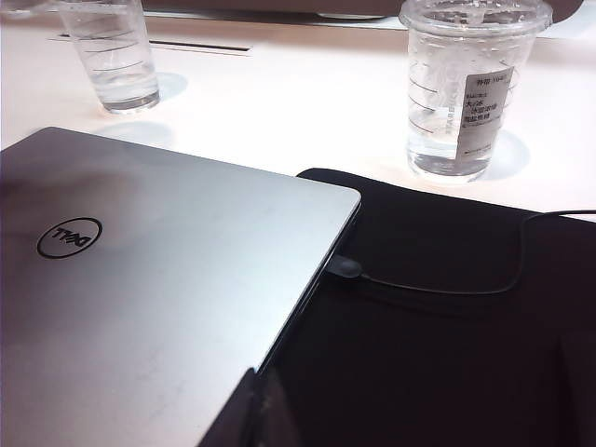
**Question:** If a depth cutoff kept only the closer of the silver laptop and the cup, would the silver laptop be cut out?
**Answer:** no

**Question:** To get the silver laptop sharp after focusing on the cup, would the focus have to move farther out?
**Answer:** no

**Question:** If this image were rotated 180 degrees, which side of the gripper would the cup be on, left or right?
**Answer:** right

